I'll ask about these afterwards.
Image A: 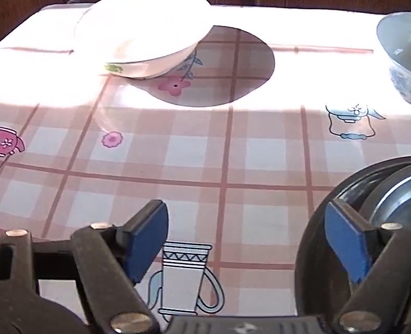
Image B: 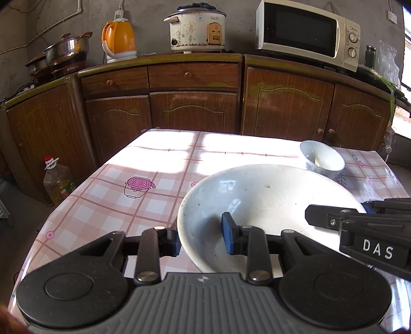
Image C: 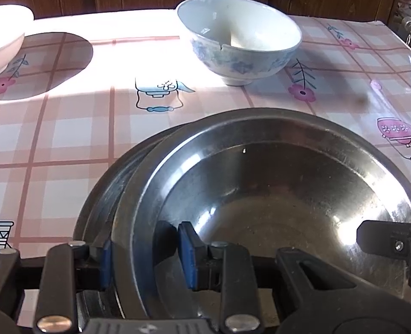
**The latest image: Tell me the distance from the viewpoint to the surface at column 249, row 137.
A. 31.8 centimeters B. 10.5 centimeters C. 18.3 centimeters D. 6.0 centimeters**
C

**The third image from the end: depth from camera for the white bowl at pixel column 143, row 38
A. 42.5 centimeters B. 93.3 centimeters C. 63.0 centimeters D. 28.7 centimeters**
A

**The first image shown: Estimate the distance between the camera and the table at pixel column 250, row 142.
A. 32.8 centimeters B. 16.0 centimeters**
A

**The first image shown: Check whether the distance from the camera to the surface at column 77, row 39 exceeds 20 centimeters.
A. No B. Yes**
B

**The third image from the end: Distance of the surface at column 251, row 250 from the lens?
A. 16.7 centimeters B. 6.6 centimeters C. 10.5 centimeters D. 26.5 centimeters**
D

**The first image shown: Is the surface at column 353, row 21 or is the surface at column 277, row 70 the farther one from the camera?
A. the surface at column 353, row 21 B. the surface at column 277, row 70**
A

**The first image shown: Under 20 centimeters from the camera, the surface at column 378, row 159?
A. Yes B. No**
B

